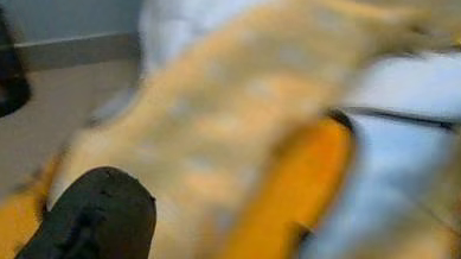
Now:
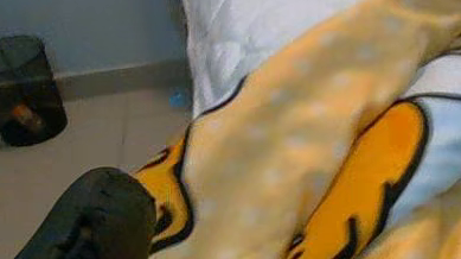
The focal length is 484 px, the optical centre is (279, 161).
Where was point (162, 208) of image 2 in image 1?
hidden
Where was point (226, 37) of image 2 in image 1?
[176, 14]
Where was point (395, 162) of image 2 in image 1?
[313, 196]
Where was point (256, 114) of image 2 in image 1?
[151, 130]
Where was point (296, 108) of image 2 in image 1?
[202, 123]
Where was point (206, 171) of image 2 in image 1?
hidden
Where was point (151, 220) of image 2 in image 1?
on the gripper
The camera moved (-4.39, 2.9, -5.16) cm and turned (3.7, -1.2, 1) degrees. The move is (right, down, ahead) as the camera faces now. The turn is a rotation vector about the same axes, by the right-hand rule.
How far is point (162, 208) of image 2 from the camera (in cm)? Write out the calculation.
Match in image 1: hidden, so can't triangulate
Estimated depth ≈ 26.4 cm
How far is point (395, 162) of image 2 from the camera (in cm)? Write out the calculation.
Match in image 1: (313, 196)
Lens distortion: small
Corrected for the turn = (313, 196) rotated by (-3.7, 1.2, -1) degrees = (324, 227)
Disparity in x = 324 - 395 = -71 px
Pixels from centre = 324 - 279 = 45 px
Depth = (focal length * move right - pixels from centre * move ahead) / disparity = (484 * (-4.39) - 45 * (-5.16)) / (-71) = (-2124.76 - (-232.2)) / (-71) = -1892.56 / (-71) = 26.7 cm
